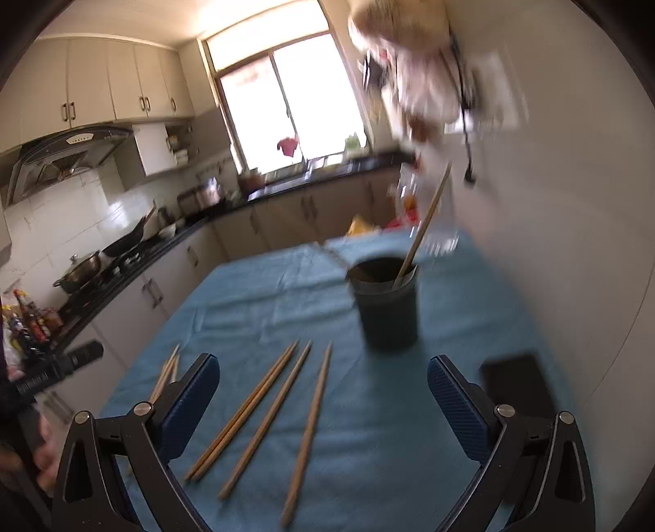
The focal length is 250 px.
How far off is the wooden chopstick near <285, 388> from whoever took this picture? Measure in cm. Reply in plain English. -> The estimated depth of the wooden chopstick near <285, 388> from the camera is 28 cm.
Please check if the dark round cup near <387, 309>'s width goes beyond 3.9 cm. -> Yes.
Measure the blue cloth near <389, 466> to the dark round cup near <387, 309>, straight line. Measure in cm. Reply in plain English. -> Taking depth into account, the blue cloth near <389, 466> and the dark round cup near <387, 309> are 16 cm apart.
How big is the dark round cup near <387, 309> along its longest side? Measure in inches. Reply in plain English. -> The maximum extent of the dark round cup near <387, 309> is roughly 4 in.
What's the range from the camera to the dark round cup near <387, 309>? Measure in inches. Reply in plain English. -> From where the picture was taken, the dark round cup near <387, 309> is about 10 in away.
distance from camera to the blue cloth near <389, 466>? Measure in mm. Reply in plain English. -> The blue cloth near <389, 466> sits 174 mm from the camera.
